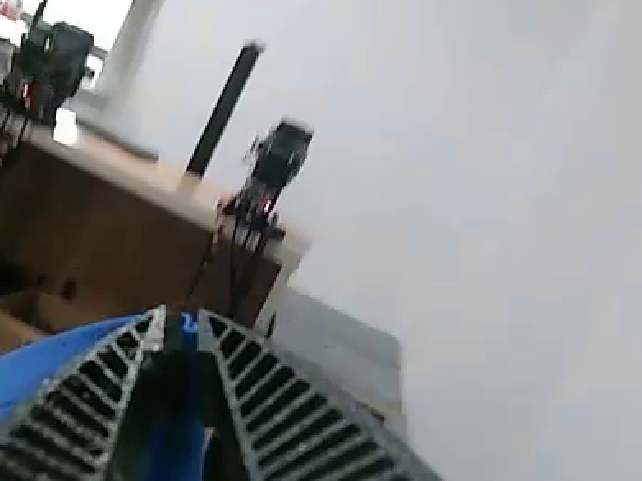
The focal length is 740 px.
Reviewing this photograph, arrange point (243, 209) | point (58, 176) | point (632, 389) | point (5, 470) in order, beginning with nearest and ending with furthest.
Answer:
point (5, 470)
point (243, 209)
point (58, 176)
point (632, 389)

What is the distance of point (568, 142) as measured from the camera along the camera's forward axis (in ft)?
5.133

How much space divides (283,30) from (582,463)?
102.0 centimetres

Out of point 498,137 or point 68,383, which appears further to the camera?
point 498,137

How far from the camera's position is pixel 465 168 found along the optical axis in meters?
1.593

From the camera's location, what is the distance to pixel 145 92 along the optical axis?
160.3 cm

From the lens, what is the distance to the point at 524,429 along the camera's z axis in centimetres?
154.1

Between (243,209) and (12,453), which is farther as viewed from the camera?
(243,209)

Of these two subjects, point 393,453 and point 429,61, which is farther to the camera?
point 429,61

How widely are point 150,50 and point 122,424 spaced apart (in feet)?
5.244

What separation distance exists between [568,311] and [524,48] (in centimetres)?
53.7

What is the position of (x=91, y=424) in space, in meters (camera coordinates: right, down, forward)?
(-0.030, 0.024, 0.098)

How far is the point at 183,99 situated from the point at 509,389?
35.75 inches

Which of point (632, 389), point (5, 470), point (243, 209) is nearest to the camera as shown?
point (5, 470)

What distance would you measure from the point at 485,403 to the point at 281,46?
0.849 m

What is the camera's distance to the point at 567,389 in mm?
1516

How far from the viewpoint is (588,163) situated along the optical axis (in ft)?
5.110

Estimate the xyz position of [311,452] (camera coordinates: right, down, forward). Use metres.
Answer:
(-0.001, 0.026, 0.095)

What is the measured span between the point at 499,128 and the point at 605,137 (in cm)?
19.7

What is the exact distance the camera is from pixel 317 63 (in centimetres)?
157.6

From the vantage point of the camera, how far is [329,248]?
1622 millimetres

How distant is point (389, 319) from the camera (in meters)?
1.625

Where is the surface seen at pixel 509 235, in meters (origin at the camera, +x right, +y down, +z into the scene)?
(0.383, -0.011, 1.585)
